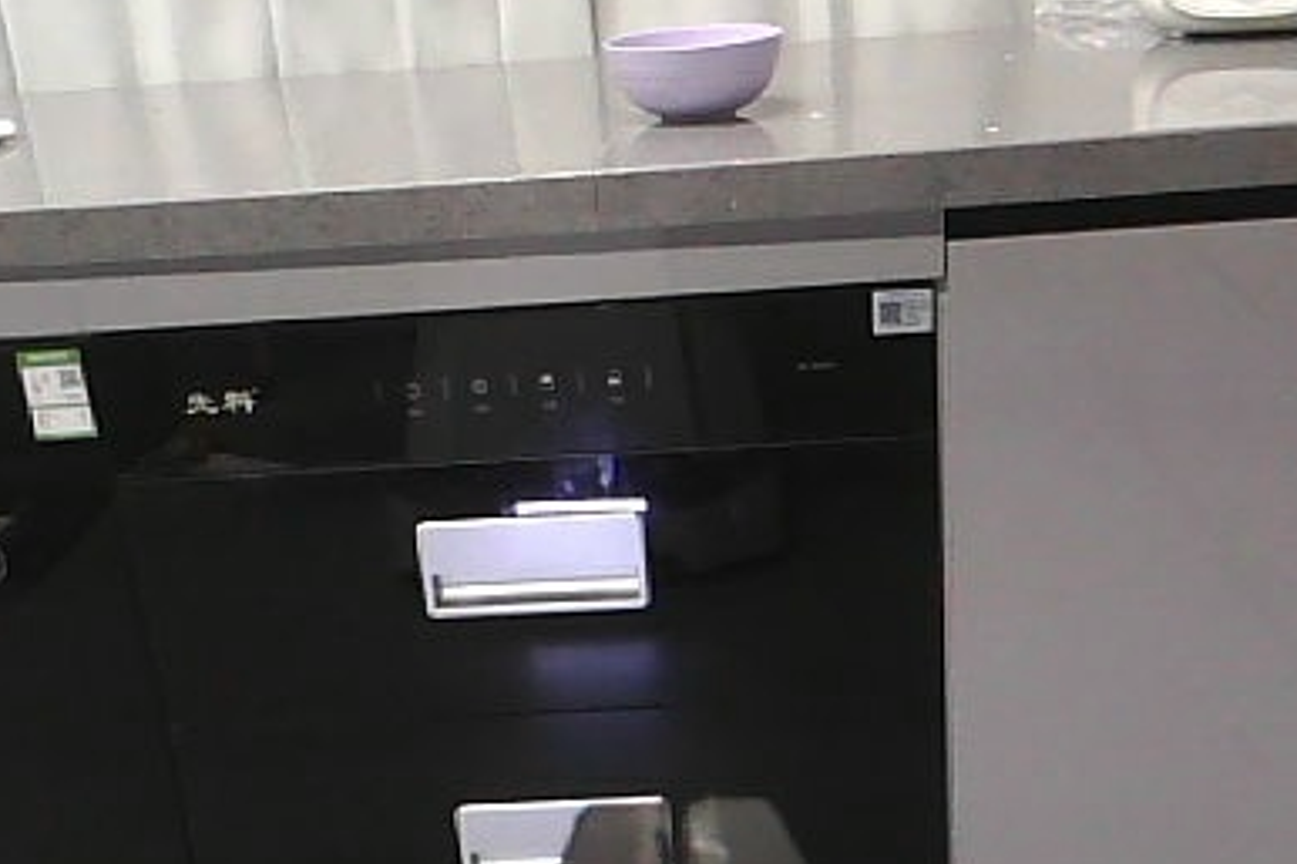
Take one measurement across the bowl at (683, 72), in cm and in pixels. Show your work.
Real span ≈ 11.2 cm
Edge pixels: (613, 72), (771, 72)
Apparent span = 771 − 613 = 158 px
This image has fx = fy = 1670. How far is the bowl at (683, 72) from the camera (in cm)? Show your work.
Depth = focal length × real span / apparent span = 1670 × 11.2 / 158 = 118.4 cm
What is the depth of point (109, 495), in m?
1.154
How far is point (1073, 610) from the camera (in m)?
1.178
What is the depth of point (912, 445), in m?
1.140
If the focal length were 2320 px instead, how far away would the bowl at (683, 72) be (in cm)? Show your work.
Depth = focal length × real span / apparent span = 2320 × 11.2 / 158 = 164.5 cm
